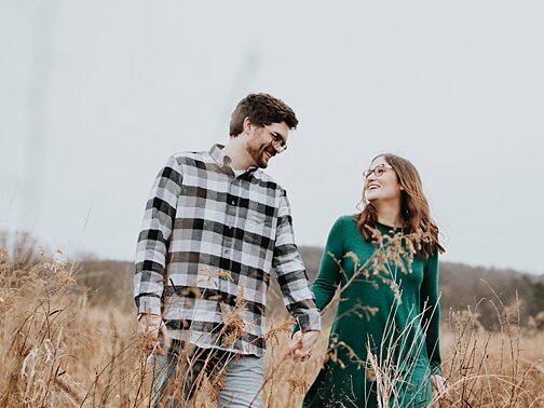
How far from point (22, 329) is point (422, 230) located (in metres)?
1.75

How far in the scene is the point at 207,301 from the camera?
223 cm

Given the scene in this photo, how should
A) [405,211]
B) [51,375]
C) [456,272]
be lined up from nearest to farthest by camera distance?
[51,375] → [405,211] → [456,272]

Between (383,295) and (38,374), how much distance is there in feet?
4.84

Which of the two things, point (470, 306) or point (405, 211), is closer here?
point (470, 306)

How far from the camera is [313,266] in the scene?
20056 millimetres

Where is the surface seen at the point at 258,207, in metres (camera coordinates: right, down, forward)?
(-0.05, 0.02, 2.51)

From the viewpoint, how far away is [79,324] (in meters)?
3.66

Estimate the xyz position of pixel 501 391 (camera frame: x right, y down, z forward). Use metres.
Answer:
(1.21, 0.99, 2.49)

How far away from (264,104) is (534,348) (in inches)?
203

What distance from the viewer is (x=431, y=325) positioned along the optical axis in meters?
2.54

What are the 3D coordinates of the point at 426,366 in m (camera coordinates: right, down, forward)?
(0.74, 0.78, 2.33)

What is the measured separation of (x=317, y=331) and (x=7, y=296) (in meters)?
1.16

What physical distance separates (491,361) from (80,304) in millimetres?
2365

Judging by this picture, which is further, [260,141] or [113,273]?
[113,273]

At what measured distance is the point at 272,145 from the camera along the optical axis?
2485 mm

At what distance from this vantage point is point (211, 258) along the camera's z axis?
2.35 metres

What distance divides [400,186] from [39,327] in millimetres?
1733

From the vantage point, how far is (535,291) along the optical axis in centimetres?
1707

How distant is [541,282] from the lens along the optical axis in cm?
1773

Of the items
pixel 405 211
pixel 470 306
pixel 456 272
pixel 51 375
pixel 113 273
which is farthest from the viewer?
pixel 456 272

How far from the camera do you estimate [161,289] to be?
2.19 meters

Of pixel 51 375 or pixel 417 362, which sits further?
pixel 417 362
